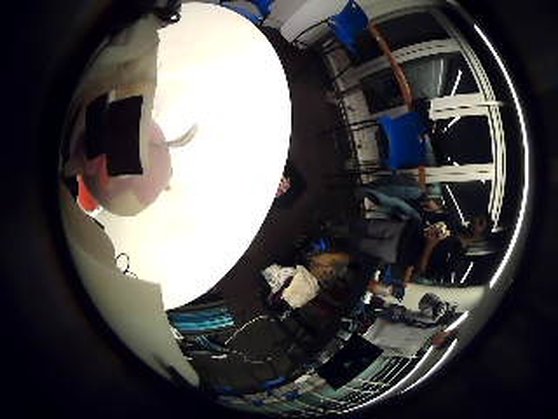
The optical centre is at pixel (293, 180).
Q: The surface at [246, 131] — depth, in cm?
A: Its depth is about 29.6 cm.
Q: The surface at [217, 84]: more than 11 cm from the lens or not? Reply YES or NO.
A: YES
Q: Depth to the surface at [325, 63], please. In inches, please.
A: 73.4 in, roughly.
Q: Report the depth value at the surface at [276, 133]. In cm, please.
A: The depth is 34.7 cm.
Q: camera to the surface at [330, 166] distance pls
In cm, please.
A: Estimated at 169.6 cm.
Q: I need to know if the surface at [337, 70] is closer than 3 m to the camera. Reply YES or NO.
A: YES
